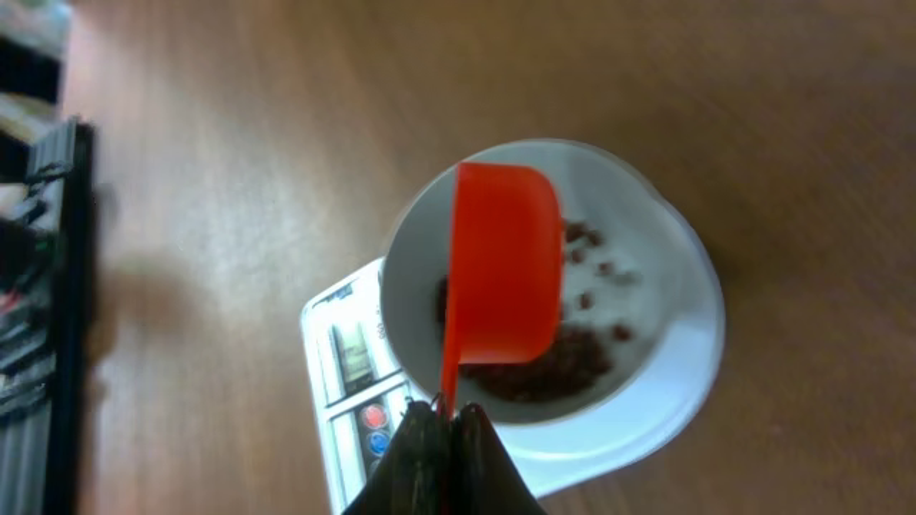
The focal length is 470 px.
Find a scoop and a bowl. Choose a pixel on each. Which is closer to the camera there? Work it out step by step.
Scoop: at (507, 222), depth: about 10.5 cm
Bowl: at (608, 199), depth: about 20.3 cm
Compare the depths: 10.5 < 20.3
Closer: scoop
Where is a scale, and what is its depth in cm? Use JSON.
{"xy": [570, 449], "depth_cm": 19.6}
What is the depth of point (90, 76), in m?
0.600
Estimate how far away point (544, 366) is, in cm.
20.3
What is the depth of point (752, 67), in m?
0.274
